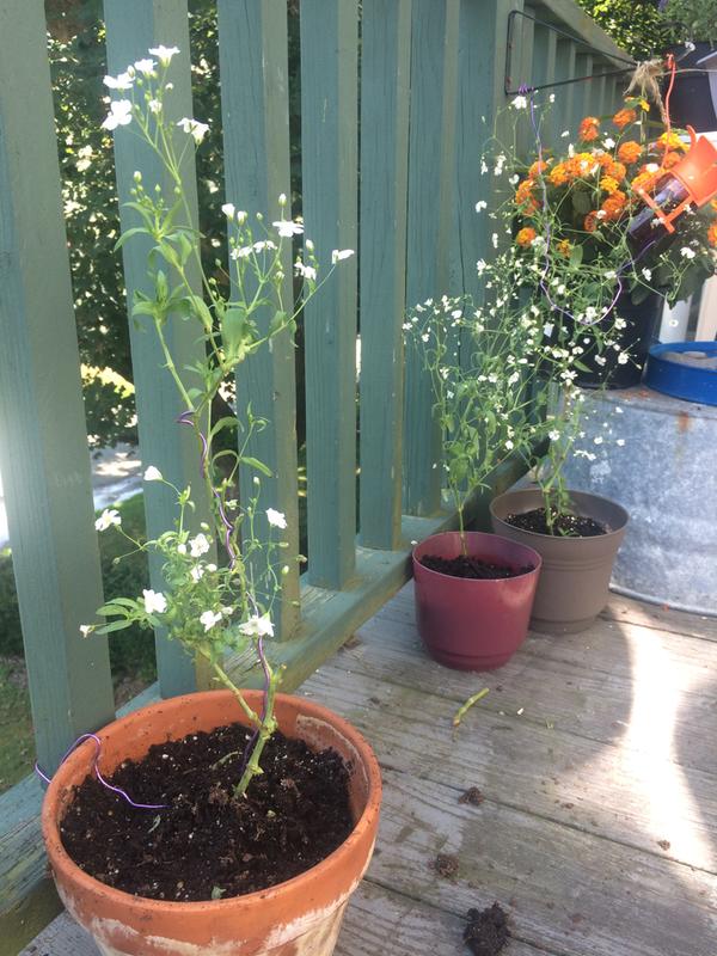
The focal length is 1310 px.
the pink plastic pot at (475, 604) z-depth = 1311 millimetres
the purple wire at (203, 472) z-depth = 979 millimetres
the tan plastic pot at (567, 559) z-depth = 1436 millimetres
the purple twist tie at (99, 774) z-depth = 954 millimetres
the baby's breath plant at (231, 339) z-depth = 885 millimetres
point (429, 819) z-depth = 1114 millimetres
